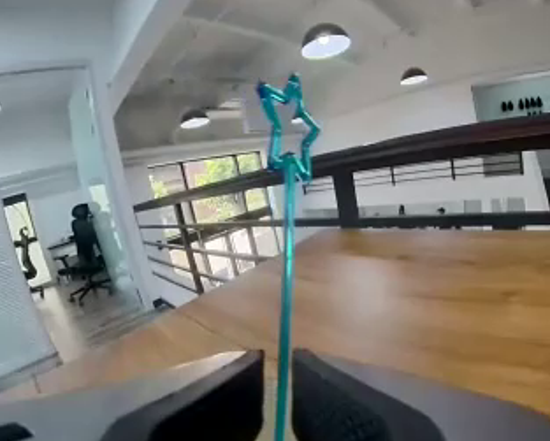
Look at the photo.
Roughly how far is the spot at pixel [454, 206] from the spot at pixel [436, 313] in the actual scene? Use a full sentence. The distance from the spot at pixel [454, 206] to the spot at pixel [436, 313] is 6.94 metres.
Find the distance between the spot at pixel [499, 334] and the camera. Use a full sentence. The estimated depth of the spot at pixel [499, 334] from the camera is 0.21 metres.
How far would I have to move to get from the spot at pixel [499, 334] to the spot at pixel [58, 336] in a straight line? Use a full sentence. The vector from the spot at pixel [499, 334] to the spot at pixel [58, 336] has a length of 3.15 metres.
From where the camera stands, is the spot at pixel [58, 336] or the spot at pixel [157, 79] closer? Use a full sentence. The spot at pixel [58, 336] and the spot at pixel [157, 79] differ in depth, and the closer of them is the spot at pixel [58, 336].
